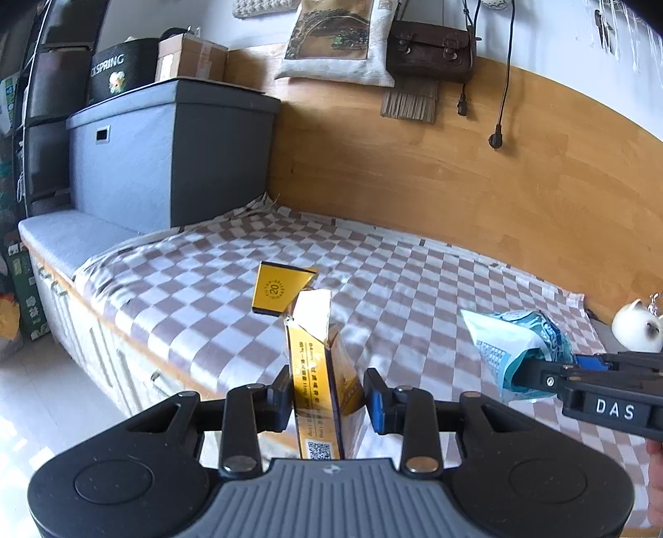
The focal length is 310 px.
Length of the straight line joining point (419, 289) and the grey storage box seen at (165, 157)? (in m)
If it isn't there, say 'N/A'.
about 0.583 m

Where in the image can you see a torn yellow carton? If it isn't there, say 'N/A'.
(321, 372)

Locate the wooden wall panel with one point. If it isn't there, say 'N/A'.
(455, 173)

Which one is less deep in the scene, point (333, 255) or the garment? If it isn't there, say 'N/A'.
N/A

